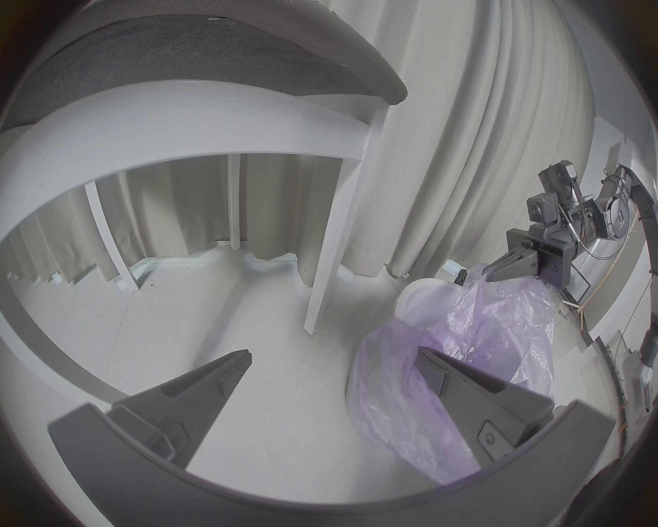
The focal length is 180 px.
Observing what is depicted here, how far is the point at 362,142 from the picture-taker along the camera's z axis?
0.16 meters

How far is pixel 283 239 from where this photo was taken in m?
0.50

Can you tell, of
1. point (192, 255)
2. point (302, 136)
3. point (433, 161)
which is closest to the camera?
point (302, 136)

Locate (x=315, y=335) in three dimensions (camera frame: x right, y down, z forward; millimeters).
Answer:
(-31, 162, 387)

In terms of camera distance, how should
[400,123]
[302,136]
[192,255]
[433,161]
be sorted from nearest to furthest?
[302,136]
[400,123]
[433,161]
[192,255]

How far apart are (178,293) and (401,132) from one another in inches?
26.57

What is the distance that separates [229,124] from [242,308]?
0.40 metres

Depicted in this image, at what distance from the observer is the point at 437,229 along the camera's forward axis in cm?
47.2

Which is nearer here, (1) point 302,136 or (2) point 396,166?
(1) point 302,136

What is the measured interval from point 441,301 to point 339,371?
0.24m

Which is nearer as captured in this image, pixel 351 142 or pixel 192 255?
pixel 351 142

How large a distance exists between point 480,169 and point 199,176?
0.75m

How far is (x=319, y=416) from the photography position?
0.26 meters

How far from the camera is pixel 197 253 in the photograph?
490 millimetres

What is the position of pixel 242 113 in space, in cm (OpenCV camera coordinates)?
(-4.6, -8.0, 7.1)

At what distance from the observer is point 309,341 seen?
14.63 inches

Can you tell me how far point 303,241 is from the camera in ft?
1.45

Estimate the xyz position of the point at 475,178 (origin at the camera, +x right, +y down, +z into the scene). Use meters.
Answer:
(0.408, -0.239, 0.378)

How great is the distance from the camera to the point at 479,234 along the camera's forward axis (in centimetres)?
68.1

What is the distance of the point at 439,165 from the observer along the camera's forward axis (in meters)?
0.38

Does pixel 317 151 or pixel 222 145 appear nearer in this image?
pixel 222 145

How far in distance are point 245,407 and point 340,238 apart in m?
0.33

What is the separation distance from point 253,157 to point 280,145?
1.082ft
